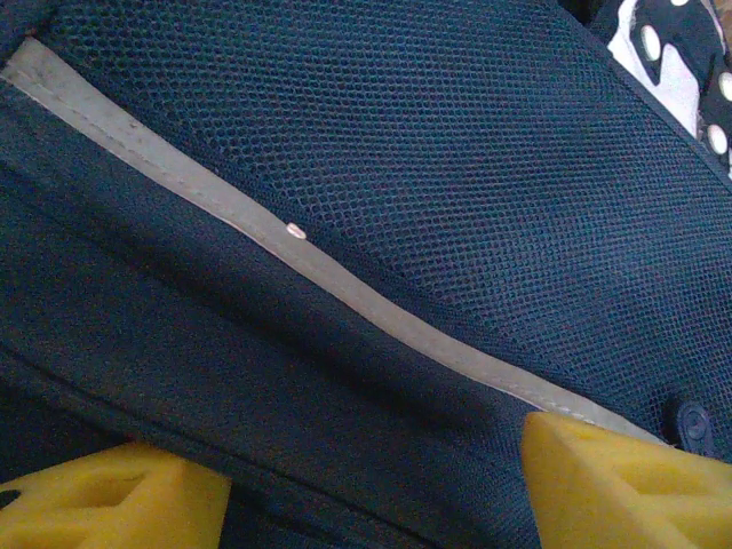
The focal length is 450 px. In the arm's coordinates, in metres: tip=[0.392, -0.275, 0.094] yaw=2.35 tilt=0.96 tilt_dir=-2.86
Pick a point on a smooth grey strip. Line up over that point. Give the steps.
Smooth grey strip: at (343, 285)
Going straight down, the gripper lands at: (378, 438)
Offset right in the image ≈ -0.012 m
Offset up in the image ≈ 0.030 m
Image right, in the arm's axes = (cos(yaw), sin(yaw)) = (cos(2.35), sin(2.35)) = (-0.703, 0.711)
Image up, in the arm's axes = (-sin(yaw), cos(yaw)) = (-0.711, -0.703)
Move = offset right × image right + offset up × image up = -0.012 × (-0.703, 0.711) + 0.030 × (-0.711, -0.703) = (-0.013, -0.030) m
Goal = tip + move = (0.392, -0.275) + (-0.013, -0.030) = (0.379, -0.305) m
Distance to move = √((-0.013)² + (-0.030)²) = 0.033 m
Already lined up (within 0.02 m)? 0.033 ≥ 0.02, so no
